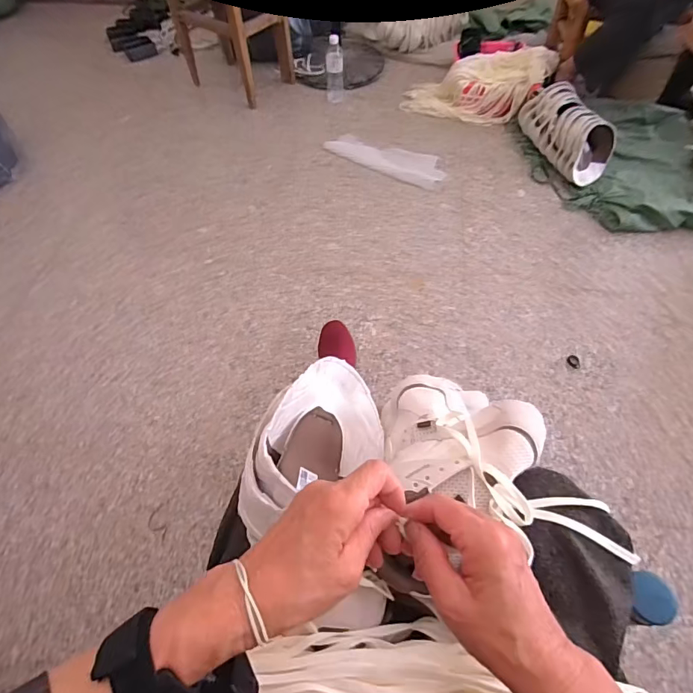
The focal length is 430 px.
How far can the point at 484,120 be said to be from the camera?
5.056 feet

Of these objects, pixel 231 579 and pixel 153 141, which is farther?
pixel 153 141

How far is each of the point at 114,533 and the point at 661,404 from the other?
3.834 feet

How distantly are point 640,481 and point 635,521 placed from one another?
83mm

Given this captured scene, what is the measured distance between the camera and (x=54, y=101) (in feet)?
5.120

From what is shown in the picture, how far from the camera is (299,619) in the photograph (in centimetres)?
24.8

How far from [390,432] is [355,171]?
112.8 centimetres

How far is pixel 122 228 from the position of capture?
1.251 m

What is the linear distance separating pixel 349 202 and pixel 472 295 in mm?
490

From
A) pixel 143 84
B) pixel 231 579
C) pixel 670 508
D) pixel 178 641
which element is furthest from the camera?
pixel 143 84

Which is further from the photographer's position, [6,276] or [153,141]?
[153,141]

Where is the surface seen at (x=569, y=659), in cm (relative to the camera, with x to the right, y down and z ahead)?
(12.8, 18.0, 25.0)

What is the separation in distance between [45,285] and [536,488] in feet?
3.970

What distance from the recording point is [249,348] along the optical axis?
1053 millimetres

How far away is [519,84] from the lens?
1.494 m

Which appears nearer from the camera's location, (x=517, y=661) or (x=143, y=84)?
(x=517, y=661)

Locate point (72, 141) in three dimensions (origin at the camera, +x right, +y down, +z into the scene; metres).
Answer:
(-0.914, -0.683, 1.447)

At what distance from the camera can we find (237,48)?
146.0 centimetres

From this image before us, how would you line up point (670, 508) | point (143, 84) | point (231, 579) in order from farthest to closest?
point (143, 84), point (670, 508), point (231, 579)

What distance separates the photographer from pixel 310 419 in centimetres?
50.0

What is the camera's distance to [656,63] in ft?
4.564

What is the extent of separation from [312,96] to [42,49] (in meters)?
1.136

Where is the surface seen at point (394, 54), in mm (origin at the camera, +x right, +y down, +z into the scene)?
(197, -1197, 1778)
